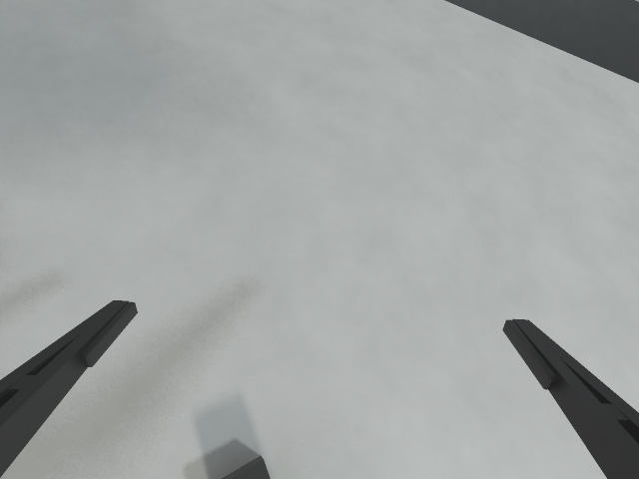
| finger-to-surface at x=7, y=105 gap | 260 millimetres |
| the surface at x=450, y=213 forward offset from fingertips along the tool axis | 166 millimetres |
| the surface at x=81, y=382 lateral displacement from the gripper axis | 111 millimetres left |
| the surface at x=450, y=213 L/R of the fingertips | Right |
